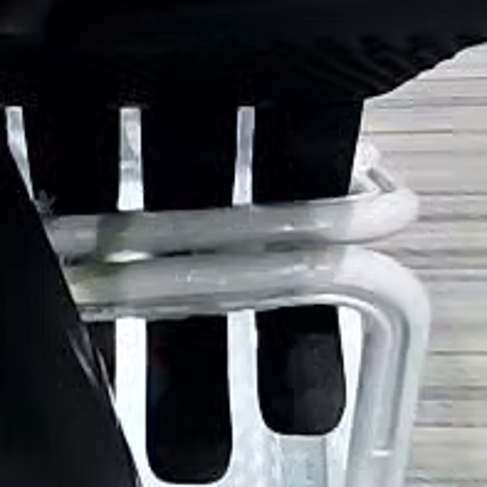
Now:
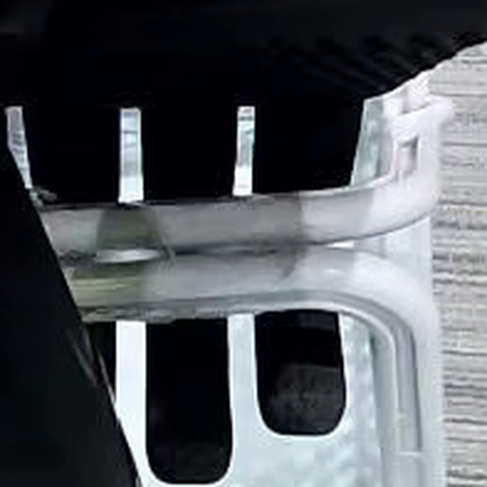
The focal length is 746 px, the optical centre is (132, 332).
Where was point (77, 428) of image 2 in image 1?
on the gripper
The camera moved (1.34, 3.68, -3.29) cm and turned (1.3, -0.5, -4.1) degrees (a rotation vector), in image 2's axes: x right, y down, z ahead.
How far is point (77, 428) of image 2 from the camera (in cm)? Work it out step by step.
Match in image 1: it moves with the camera, so can't triangulate
Depth by eye ≈ 7.0 cm
